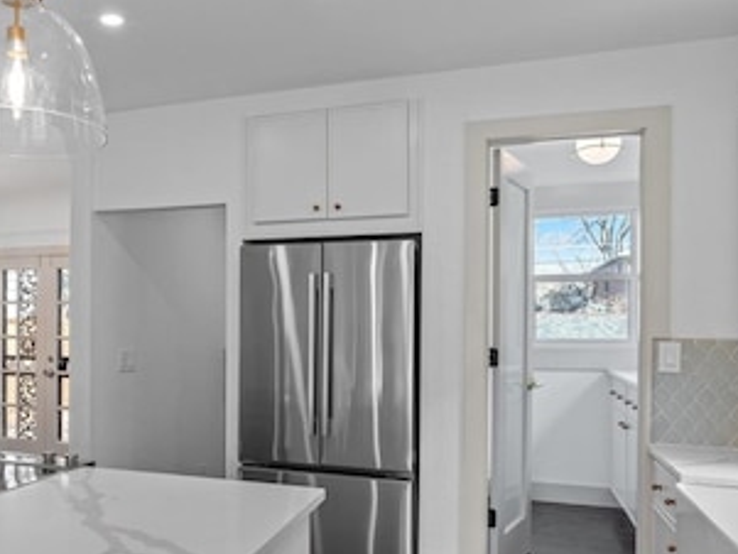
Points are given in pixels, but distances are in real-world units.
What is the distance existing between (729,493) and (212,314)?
2792 millimetres

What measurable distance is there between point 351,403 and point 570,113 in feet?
5.23

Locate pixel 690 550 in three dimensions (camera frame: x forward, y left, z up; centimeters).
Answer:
(241, -99, -87)

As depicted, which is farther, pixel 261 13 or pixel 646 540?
pixel 646 540

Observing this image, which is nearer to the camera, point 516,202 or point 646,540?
point 646,540

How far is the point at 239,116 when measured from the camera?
3.65m

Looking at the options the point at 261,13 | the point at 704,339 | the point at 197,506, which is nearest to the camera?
the point at 197,506

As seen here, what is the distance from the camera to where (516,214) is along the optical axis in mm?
3876

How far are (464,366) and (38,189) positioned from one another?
449 centimetres

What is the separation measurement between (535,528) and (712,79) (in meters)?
2.78

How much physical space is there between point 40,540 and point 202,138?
2659 mm

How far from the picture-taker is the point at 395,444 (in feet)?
10.7

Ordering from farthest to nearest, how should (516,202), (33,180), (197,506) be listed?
(33,180)
(516,202)
(197,506)

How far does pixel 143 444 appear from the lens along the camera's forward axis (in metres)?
4.13

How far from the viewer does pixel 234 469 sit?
3505mm

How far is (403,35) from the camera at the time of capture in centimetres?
297

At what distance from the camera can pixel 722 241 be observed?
3.19 meters

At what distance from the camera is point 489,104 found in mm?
3386

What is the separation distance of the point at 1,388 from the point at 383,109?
16.6 feet

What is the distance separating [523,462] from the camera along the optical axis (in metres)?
3.91

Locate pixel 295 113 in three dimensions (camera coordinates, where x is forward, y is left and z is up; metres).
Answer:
(3.55, 0.39, 0.81)

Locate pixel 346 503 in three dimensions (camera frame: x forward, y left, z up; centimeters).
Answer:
(328, 12, -106)

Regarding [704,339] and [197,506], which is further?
[704,339]
